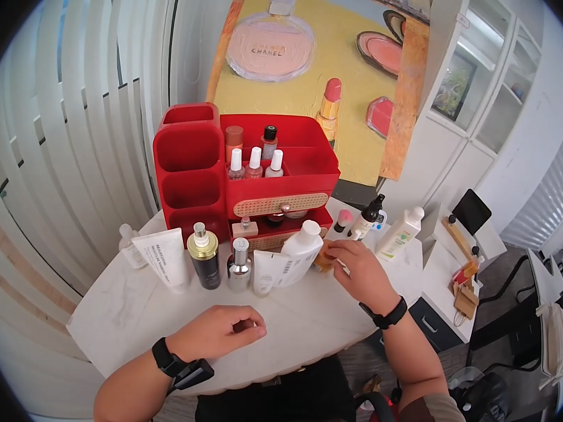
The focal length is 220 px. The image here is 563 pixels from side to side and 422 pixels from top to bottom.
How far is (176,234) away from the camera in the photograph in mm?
268

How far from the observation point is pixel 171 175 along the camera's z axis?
341 mm

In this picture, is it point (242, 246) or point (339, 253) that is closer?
point (242, 246)

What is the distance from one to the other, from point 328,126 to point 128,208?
87.8 cm

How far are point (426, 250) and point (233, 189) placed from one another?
109.7 centimetres

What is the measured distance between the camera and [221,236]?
458mm

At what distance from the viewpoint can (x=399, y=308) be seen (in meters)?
0.301

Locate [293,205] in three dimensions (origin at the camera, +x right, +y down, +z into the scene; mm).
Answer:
(22, -12, 420)

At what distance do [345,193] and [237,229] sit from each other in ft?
2.046

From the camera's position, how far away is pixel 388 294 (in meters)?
0.309

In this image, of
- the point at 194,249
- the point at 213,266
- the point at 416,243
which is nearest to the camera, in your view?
the point at 194,249

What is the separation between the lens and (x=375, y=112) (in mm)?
865

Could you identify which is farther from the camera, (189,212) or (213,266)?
(189,212)

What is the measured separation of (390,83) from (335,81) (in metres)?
0.299

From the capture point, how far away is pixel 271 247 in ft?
1.418

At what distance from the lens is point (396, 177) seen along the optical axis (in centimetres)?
104.0

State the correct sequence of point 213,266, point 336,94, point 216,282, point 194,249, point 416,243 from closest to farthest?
1. point 194,249
2. point 213,266
3. point 216,282
4. point 416,243
5. point 336,94

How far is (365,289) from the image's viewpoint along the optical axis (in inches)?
12.49

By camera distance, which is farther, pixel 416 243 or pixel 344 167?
pixel 344 167

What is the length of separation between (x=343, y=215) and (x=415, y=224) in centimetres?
17.9

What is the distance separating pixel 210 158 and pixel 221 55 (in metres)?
0.722

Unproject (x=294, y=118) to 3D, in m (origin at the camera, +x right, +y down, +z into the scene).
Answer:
(0.028, -0.220, 0.483)

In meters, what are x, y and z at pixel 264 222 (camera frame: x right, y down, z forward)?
(-0.038, 0.026, 0.471)
